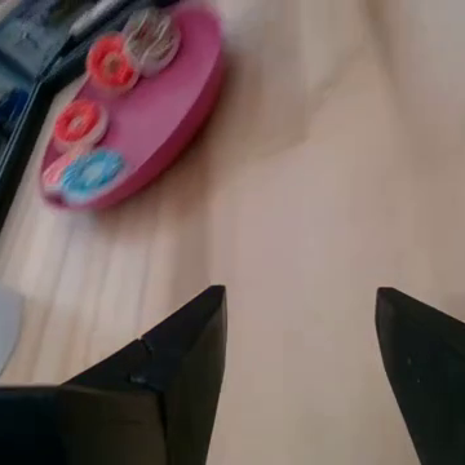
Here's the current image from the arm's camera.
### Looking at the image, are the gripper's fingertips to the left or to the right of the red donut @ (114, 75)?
right

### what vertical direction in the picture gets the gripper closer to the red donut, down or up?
up

